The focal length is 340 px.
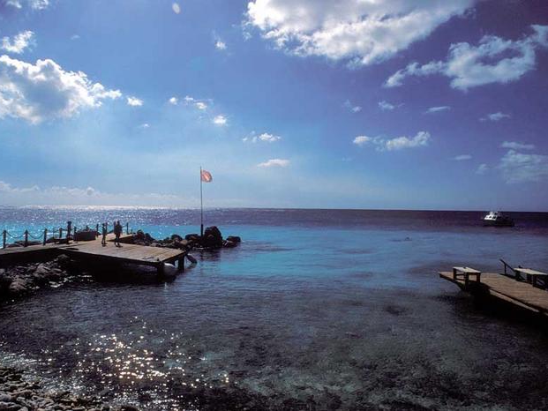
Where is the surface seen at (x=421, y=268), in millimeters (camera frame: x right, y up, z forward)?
(13921, -6009, 31891)

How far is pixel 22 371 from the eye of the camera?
10.7m

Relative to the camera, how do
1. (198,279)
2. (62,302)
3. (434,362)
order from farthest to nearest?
(198,279), (62,302), (434,362)

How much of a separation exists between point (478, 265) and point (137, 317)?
107 ft

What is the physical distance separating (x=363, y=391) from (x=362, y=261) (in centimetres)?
2738

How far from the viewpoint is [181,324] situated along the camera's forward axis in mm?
15476

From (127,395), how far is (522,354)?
1391 centimetres

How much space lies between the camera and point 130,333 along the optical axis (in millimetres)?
14131

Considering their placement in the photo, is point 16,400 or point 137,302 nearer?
point 16,400

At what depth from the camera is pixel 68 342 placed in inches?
512

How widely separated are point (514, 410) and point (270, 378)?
679 cm

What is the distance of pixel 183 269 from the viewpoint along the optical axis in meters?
29.7

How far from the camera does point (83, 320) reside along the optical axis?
1562 centimetres

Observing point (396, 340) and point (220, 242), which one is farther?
point (220, 242)

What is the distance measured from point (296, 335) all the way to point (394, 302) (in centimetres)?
803

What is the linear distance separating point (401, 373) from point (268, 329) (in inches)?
231

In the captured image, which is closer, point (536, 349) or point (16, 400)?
point (16, 400)

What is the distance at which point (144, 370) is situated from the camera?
432 inches

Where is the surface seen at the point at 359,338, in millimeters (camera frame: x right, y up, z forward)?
(3558, -5547, 14011)

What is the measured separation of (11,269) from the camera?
892 inches

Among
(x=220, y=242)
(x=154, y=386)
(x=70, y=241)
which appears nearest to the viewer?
(x=154, y=386)

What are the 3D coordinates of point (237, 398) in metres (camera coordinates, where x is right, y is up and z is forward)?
(-1.03, -5.48, 9.51)

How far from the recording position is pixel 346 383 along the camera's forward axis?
1040 cm
